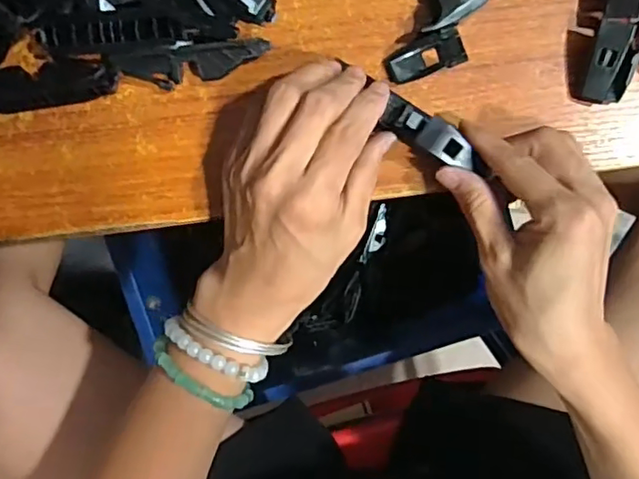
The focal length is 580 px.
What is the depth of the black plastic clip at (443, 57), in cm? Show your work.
Endpoints: (384, 69), (462, 40)
Actual span ≈ 4.4 cm
Span in the image = √((462 - 384)² + (69 - 40)²) = 83 px
Distance = focal length · actual span / span in the image = 580 · 4.4 / 83 = 30.7 cm
